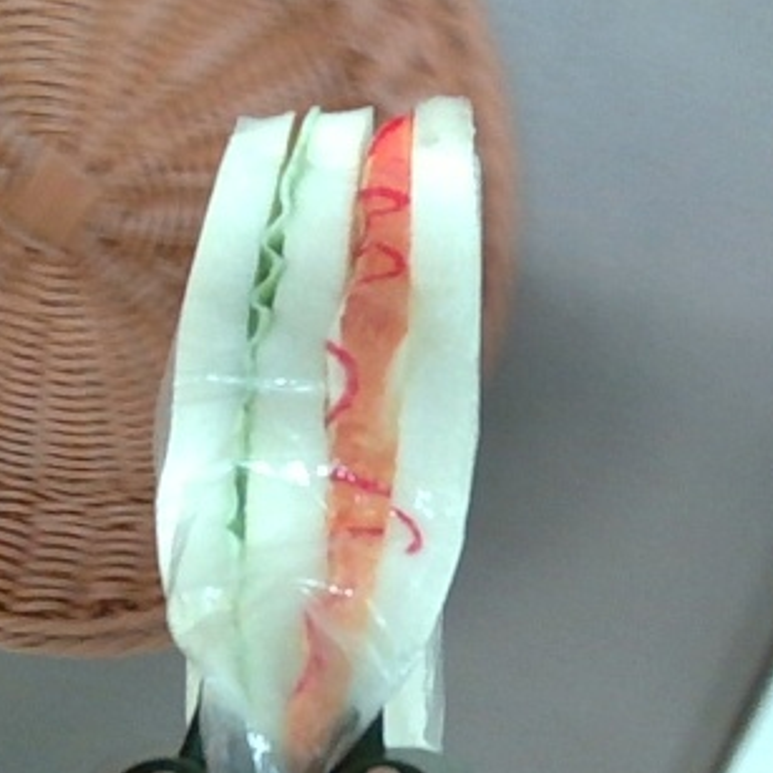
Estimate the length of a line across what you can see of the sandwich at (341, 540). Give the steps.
Real size ≈ 4.3 cm
Opposite edges: (156, 518), (458, 555)
Size in the image = √((458 - 156)² + (555 - 518)²) = 304 px
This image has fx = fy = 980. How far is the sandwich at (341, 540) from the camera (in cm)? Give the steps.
Depth = focal length · real size / size in the image = 980 · 4.3 / 304 = 13.9 cm
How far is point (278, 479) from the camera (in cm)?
13.5
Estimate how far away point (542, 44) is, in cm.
31.3
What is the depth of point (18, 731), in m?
0.405
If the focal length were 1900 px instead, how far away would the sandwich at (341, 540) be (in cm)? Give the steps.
Depth = focal length · real size / size in the image = 1900 · 4.3 / 304 = 26.9 cm
